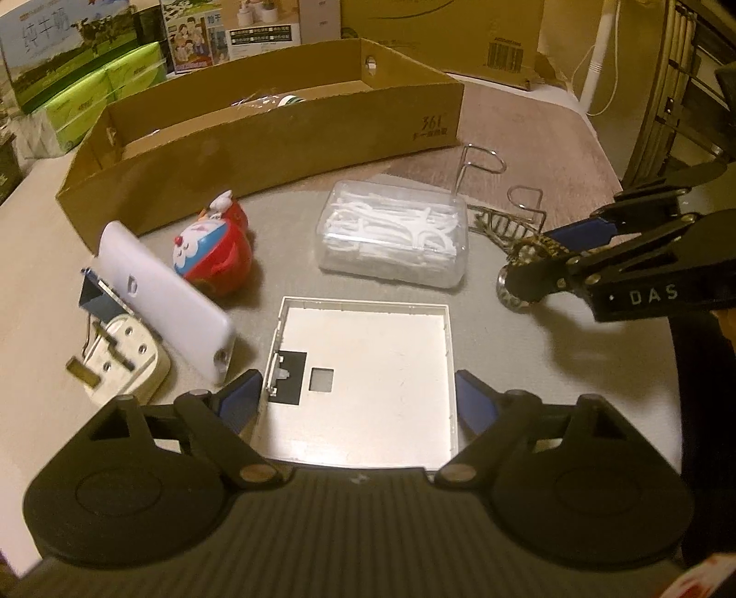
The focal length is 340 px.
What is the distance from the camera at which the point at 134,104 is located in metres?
0.30

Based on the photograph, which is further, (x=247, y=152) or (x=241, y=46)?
(x=241, y=46)

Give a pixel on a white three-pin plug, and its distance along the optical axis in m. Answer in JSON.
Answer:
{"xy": [124, 364], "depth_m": 0.137}

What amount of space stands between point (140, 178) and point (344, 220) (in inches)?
5.74

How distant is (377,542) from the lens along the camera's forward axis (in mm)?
43

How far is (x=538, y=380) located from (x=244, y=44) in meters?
0.54

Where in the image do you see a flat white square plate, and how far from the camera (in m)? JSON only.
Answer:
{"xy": [368, 368], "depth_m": 0.155}

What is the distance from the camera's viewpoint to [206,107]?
34.9 cm

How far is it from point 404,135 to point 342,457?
0.803ft

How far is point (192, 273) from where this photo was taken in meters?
0.16

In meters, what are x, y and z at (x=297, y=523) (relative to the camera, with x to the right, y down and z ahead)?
(-0.010, 0.038, 0.047)

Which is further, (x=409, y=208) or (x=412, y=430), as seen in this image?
(x=409, y=208)

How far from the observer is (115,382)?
136 mm

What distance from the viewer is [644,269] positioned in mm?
99

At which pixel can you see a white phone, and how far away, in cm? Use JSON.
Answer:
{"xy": [161, 299], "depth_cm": 16.1}

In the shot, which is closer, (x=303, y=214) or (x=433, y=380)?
(x=433, y=380)

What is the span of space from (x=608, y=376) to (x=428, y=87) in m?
0.24

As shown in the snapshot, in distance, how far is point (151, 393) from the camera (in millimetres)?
148

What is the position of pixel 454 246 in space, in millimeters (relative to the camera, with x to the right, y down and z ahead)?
(52, -25, 183)

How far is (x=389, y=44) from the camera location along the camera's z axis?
447 mm
